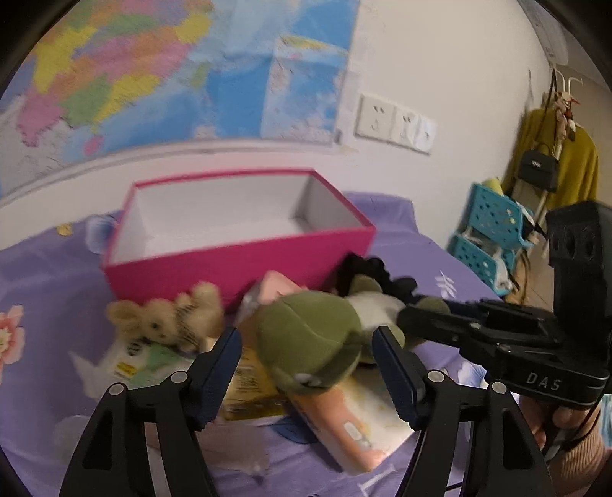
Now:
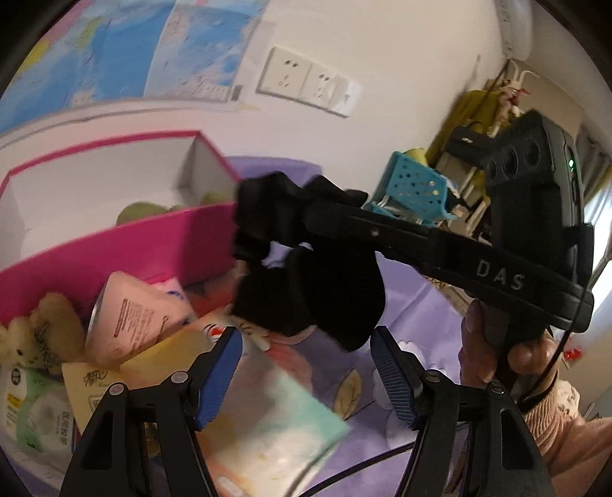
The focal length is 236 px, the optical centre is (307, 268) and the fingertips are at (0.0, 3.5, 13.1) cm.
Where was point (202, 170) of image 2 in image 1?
[319, 203]
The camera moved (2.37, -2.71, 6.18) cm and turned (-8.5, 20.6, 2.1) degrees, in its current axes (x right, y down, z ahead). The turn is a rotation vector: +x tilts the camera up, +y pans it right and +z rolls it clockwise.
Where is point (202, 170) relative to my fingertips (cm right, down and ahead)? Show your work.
Match in image 1: (319, 203)
Lens distortion: too large to triangulate
Depth ≈ 26.3 cm
Right of the camera ≈ -13.4 cm
Down from the camera ≈ -12.7 cm
From the fingertips = (right, down, depth) - fingertips = (-13.4, -12.7, 26.3) - (0.0, 3.5, 13.1) = (-13.4, -16.2, 13.2) cm
If I closed now, would that point be between the fingertips? no
